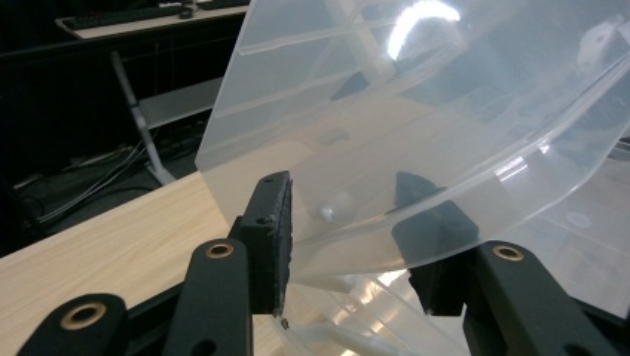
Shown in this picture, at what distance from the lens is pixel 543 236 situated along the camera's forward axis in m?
0.36

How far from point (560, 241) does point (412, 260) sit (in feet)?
1.24

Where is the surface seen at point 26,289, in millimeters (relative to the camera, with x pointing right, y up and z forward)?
(-306, -119, 339)

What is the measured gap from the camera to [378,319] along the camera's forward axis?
0.29 m

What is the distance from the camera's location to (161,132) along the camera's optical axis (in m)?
2.00

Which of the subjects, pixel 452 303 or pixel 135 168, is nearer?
pixel 452 303

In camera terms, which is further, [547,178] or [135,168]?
[135,168]

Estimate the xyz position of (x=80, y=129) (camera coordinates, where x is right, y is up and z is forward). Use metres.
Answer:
(-1.283, 0.265, 1.753)

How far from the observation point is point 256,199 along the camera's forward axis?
9.0 cm

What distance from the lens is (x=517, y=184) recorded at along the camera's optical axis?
7.3 centimetres

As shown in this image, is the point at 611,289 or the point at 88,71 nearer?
the point at 611,289

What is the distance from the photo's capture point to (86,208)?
151.1cm

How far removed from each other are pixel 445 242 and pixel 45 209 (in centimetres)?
195.2

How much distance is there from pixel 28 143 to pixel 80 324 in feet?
6.92

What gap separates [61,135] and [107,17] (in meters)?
0.88

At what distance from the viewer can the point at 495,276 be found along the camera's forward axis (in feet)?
0.21

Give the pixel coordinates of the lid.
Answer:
[447, 111]

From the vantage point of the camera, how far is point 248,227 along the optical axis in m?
0.07
